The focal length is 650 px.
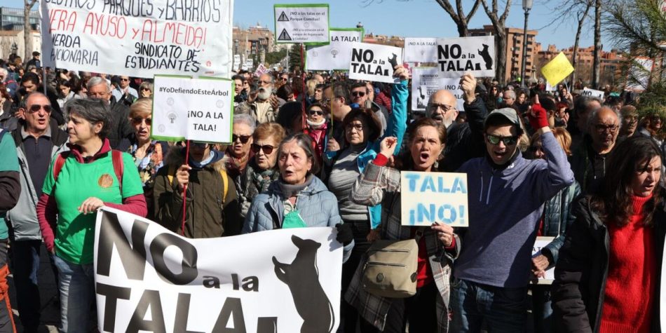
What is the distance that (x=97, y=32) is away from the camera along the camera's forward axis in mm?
5324

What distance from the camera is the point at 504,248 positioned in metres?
3.69

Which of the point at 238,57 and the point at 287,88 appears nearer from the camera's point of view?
the point at 287,88

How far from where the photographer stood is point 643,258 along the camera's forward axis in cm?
304

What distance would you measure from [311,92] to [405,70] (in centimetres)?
687

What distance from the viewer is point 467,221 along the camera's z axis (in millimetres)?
3637

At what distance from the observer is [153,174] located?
527cm

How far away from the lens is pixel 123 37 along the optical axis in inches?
210

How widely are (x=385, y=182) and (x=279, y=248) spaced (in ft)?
2.54

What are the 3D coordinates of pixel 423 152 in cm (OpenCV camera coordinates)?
(56, -9, 401)

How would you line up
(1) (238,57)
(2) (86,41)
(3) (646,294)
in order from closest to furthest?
(3) (646,294) < (2) (86,41) < (1) (238,57)

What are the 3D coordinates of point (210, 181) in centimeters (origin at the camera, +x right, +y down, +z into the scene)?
(-85, 10, 452)

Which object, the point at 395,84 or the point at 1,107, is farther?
the point at 1,107

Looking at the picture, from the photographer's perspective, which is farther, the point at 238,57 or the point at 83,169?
the point at 238,57

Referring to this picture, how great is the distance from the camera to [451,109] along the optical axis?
546cm

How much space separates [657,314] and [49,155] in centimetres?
477

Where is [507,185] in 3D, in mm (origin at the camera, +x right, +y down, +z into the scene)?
(995, 108, 3703)

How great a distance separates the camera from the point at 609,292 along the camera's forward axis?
121 inches

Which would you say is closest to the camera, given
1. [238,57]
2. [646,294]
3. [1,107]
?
[646,294]

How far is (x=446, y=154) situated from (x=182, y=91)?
198 cm

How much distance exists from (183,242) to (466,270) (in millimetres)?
1747

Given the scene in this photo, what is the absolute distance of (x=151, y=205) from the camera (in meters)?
4.74

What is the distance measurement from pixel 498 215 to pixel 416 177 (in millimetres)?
521
